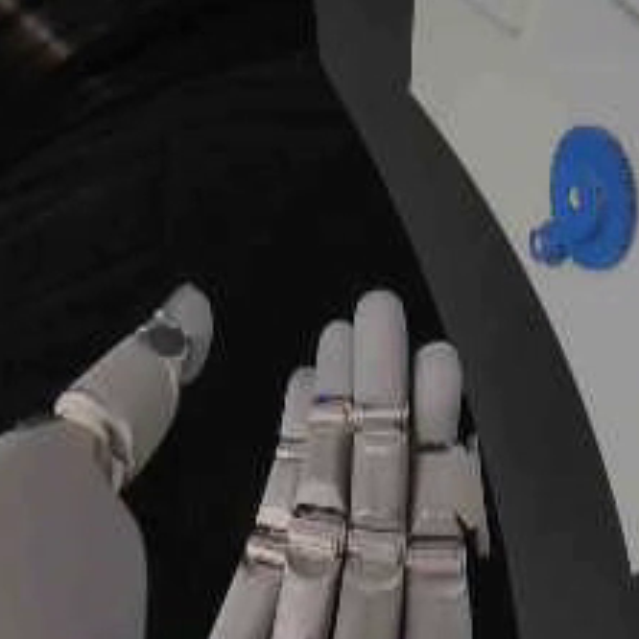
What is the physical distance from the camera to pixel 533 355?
28.1 cm

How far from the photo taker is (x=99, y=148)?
114.2cm

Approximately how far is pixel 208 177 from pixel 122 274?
0.316m

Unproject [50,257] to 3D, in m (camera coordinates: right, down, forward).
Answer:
(-0.782, -0.191, 1.001)

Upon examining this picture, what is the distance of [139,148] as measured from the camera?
111.8 centimetres

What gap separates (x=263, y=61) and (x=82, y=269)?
2.495 ft

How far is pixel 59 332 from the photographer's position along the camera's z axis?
90.1cm

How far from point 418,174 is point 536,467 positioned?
0.777 feet

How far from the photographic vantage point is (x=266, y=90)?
3.762 feet

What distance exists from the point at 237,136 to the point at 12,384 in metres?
0.851

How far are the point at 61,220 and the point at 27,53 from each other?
1.637 feet

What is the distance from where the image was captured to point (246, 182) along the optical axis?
1.010 meters

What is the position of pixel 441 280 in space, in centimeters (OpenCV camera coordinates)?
(12.0, -3.3, 39.4)

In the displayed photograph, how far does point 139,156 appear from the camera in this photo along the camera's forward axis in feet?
3.628

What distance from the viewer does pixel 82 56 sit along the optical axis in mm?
1109

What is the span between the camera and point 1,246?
40.45 inches

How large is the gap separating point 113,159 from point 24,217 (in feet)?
1.153

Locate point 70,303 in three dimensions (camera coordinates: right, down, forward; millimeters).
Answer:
(-668, -64, 937)
